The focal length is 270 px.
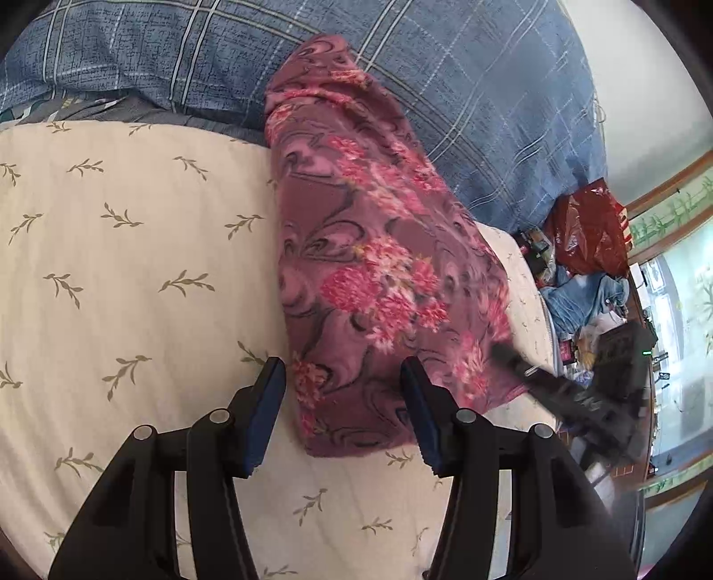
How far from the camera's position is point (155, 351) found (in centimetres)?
8.8

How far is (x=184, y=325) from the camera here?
0.100 m

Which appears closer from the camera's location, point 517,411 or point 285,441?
point 285,441

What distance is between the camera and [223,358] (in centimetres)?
10.6

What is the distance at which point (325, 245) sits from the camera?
0.119 metres

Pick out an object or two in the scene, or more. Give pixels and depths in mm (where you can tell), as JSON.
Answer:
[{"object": "blue plaid quilt", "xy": [446, 89], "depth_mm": 261}, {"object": "red plastic bag", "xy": [588, 228]}, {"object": "cream leaf-print sheet", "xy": [112, 268], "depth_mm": 86}]

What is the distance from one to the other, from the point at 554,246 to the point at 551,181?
17.9 cm

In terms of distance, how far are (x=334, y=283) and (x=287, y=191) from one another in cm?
5.7

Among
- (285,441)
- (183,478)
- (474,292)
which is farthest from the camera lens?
(474,292)

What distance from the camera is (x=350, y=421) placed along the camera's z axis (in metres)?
0.107

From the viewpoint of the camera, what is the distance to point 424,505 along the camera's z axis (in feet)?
0.434

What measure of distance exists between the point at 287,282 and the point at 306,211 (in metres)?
0.036

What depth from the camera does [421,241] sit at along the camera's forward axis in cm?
13.9

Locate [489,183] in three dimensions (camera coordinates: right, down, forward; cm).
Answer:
(22.4, -17.3, 36.1)

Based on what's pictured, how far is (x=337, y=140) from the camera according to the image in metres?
0.148

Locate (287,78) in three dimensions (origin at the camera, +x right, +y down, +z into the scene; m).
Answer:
(-0.045, -0.166, 0.160)

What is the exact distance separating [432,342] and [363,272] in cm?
4.7

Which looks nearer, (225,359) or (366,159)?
(225,359)
